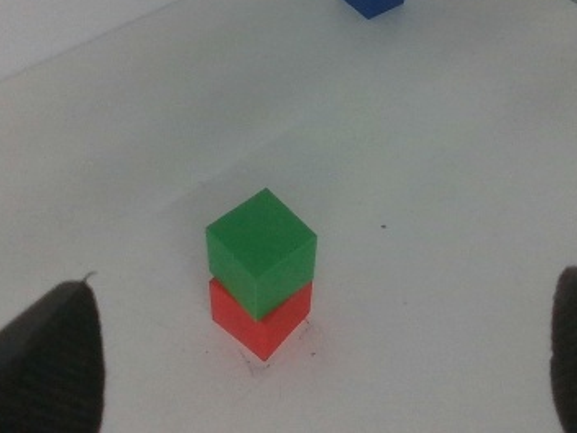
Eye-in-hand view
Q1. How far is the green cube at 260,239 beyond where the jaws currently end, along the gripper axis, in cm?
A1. 29.8 cm

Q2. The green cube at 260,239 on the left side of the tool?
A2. yep

